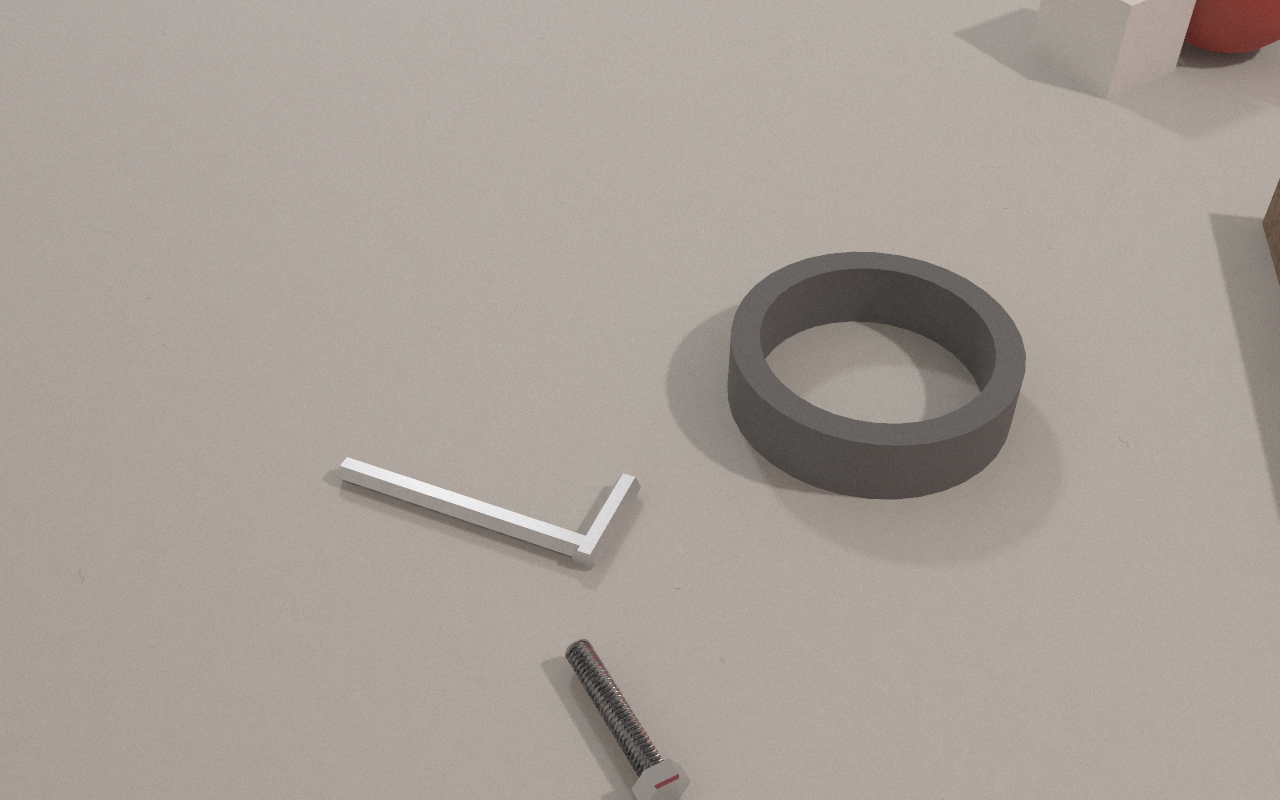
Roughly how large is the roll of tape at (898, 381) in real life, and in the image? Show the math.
Real size ≈ 9.2 cm
Edge pixels: (730, 339), (1014, 410)
Size in the image = sqrt((1014 - 730)^2 + (410 - 339)^2) = 293 px
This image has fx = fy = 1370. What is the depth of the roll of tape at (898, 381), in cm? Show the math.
Distance = focal length * real size / size in the image = 1370 * 9.2 / 293 = 43.0 cm
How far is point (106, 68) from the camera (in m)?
0.611
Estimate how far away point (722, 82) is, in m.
0.604
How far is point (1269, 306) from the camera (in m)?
0.493
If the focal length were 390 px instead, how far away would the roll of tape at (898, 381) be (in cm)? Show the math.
Distance = focal length * real size / size in the image = 390 * 9.2 / 293 = 12.2 cm
